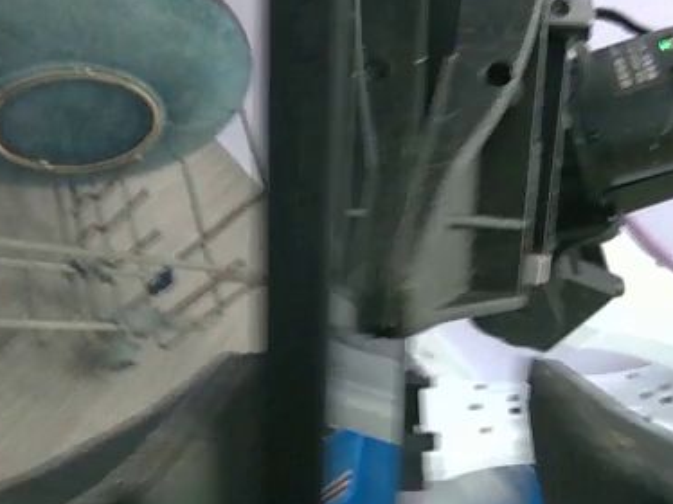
Query: I'd like the distance from the camera to point column 173, row 427.
[A] 20.4 cm [B] 10.1 cm [C] 41.1 cm
Result: B
Query: camera to point column 513, row 180 distance pls
[A] 19.9 cm [B] 41.7 cm [C] 13.8 cm [D] 28.8 cm
Result: A
Query: Straight-line distance, point column 535, row 22 to point column 513, row 180?
[A] 1.9 cm [B] 4.3 cm [C] 2.9 cm
Result: B
Query: I'd like the distance from the camera to point column 0, row 195.
[A] 11.6 cm [B] 51.9 cm [C] 24.5 cm
Result: B
